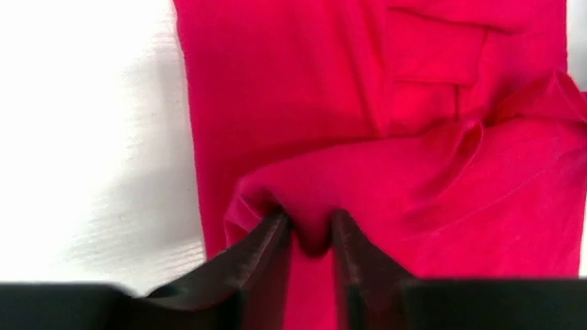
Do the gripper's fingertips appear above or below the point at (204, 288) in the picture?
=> Above
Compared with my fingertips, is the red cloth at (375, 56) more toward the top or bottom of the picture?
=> Top
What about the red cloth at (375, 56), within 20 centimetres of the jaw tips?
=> Yes
